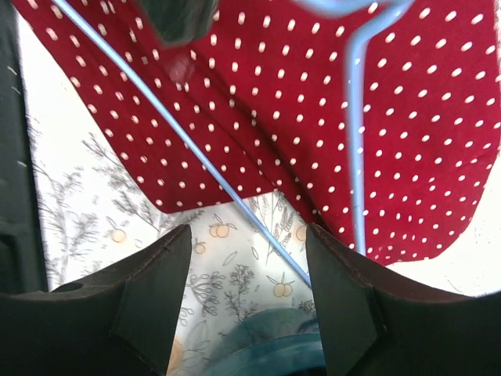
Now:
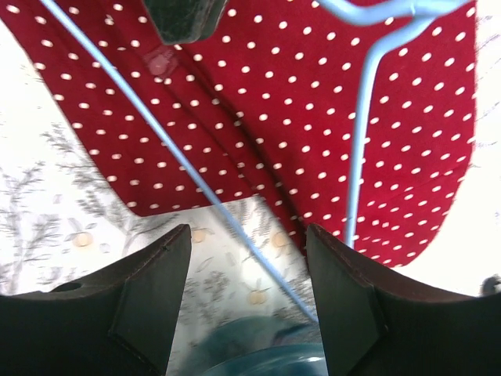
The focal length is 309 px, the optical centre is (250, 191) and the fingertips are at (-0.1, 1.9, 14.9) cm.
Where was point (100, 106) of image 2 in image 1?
[128, 113]
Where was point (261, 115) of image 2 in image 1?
[274, 113]
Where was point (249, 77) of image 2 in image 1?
[261, 78]
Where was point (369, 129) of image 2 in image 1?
[385, 121]
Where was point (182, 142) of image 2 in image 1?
[202, 143]
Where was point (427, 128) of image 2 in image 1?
[446, 115]
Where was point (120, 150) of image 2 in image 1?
[147, 153]
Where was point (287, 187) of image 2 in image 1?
[304, 182]
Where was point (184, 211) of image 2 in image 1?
[208, 208]
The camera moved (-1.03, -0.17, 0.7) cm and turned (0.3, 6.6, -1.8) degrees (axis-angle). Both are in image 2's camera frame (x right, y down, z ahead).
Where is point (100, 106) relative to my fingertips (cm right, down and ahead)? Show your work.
Same point in image 1: (128, 113)
Lens distortion: small
Corrected for the turn = (128, 113) rotated by (-0.3, -6.6, 1.8) degrees = (88, 106)
Disparity in x = 88 - 100 = -12 px
Pixels from centre = 88 - 250 = -162 px
Depth = (focal length * move right - pixels from centre * move ahead) / disparity = (309 * (-1.03) - (-162) * 0.7) / (-12) = (-318.27 - (-113.4)) / (-12) = -204.87 / (-12) = 17.1 cm
Right of the camera = (x - centre x) * depth / focal length = (100 - 250) * 17.1 / 309 = -8.3 cm
Down from the camera = (y - centre y) * depth / focal length = (106 - 191) * 17.1 / 309 = -4.7 cm
From the fingertips = (right, down, depth) - fingertips = (-8.3, -4.7, 17.1) - (-0.1, 1.9, 14.9) = (-8.2, -6.6, 2.2) cm
Between the fingers? no
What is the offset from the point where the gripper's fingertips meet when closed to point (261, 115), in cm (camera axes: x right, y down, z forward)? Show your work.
Same point in image 1: (274, 113)
Lens distortion: small
Corrected for the turn = (274, 113) rotated by (-0.3, -6.6, 1.8) degrees = (241, 115)
Disparity in x = 241 - 261 = -20 px
Pixels from centre = 241 - 250 = -9 px
Depth = (focal length * move right - pixels from centre * move ahead) / disparity = (309 * (-1.03) - (-9) * 0.7) / (-20) = (-318.27 - (-6.3)) / (-20) = -311.97 / (-20) = 15.6 cm
Right of the camera = (x - centre x) * depth / focal length = (261 - 250) * 15.6 / 309 = 0.6 cm
Down from the camera = (y - centre y) * depth / focal length = (115 - 191) * 15.6 / 309 = -3.8 cm
From the fingertips = (right, down, depth) - fingertips = (0.6, -3.8, 15.6) - (-0.1, 1.9, 14.9) = (0.7, -5.7, 0.7) cm
Between the fingers? no
